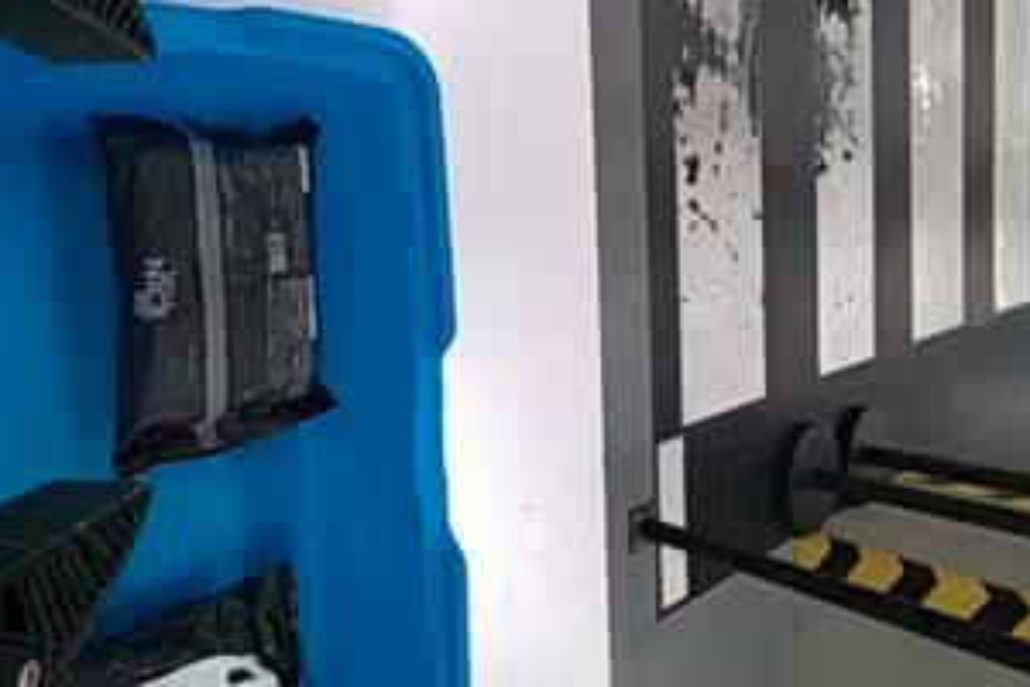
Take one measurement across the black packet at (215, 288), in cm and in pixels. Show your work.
Real size ~ 12.2 cm
Opposite edges: (206, 129), (225, 448)
Apparent size = sqrt((225 - 206)**2 + (448 - 129)**2) = 320 px
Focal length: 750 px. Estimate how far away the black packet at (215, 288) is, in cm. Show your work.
Distance from the camera = focal length * real size / apparent size = 750 * 12.2 / 320 = 28.6 cm
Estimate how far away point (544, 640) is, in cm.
43.8
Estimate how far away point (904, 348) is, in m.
2.683
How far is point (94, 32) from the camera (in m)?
0.163
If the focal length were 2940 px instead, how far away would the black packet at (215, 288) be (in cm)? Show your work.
Distance from the camera = focal length * real size / apparent size = 2940 * 12.2 / 320 = 112.1 cm
